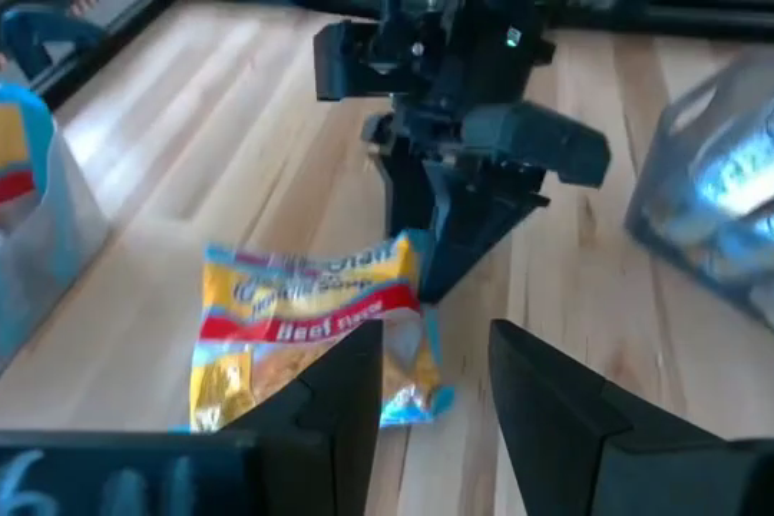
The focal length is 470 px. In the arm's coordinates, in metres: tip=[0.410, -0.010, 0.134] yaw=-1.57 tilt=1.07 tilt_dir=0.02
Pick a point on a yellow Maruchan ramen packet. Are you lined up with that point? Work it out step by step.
Yellow Maruchan ramen packet: pixel (287, 303)
Spot straight below the gripper: (429, 502)
Error right in the picture ≈ -0.071 m
Error up in the picture ≈ 0.083 m
Picture right, in the arm's axes = (cos(yaw), sin(yaw)) = (cos(-1.57), sin(-1.57)) = (0.001, -1.000)
Picture up, in the arm's axes = (-sin(yaw), cos(yaw)) = (1.000, 0.001)
Move = error right * picture right + error up * picture up = -0.071 * (0.001, -1.000) + 0.083 * (1.000, 0.001) = (0.083, 0.071) m
Target = tip + move = (0.410, -0.010) + (0.083, 0.071) = (0.493, 0.061) m
Distance to move = sqrt(0.083^2 + 0.071^2) = 0.109 m
Lined up (within 0.02 m)? 0.109 >= 0.02, so no
